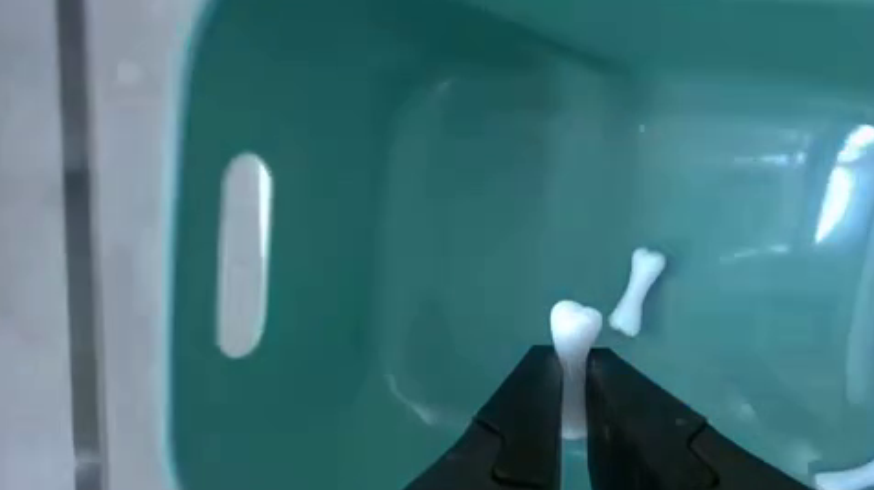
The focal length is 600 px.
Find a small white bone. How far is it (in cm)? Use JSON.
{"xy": [647, 257], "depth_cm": 17.0}
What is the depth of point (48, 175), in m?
0.226
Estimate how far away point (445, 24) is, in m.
0.151
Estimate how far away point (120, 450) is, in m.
0.236
